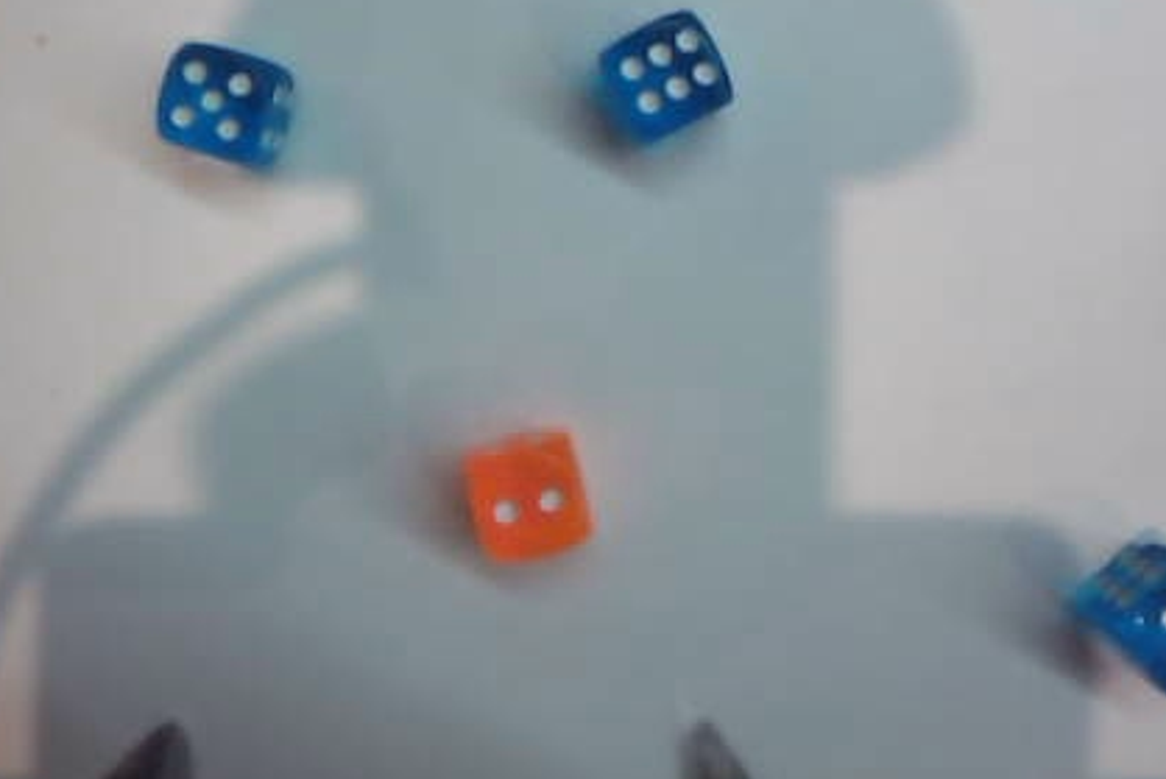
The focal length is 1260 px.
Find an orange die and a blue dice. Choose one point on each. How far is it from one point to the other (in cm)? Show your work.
Orange die: at (525, 490), depth ≈ 13.5 cm
Blue dice: at (1150, 601), depth ≈ 13.4 cm
Gap in the image plane ≈ 6.7 cm
Depth gap = 13.5 - 13.4 = 0.1 cm
Distance = √(gap in the image plane² + depth gap²) = √(6.7² + 0.1²) = 6.7 cm
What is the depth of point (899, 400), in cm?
14.6
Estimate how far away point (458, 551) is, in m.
0.145
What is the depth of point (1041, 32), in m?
0.147
